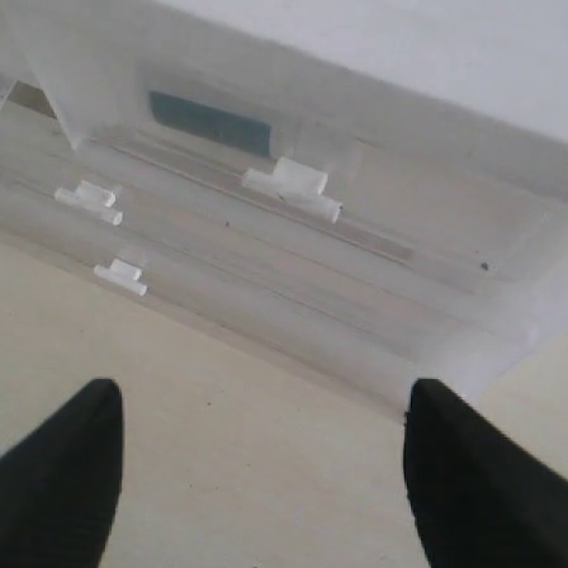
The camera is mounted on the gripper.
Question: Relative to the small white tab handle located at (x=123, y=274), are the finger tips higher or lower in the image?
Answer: lower

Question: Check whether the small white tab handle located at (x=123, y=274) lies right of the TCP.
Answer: no

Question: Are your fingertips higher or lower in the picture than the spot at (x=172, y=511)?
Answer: higher

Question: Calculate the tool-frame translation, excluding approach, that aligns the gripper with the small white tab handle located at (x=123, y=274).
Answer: left 7.3 centimeters, down 5.1 centimeters

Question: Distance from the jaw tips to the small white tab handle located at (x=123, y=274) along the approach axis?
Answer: about 20.0 centimeters

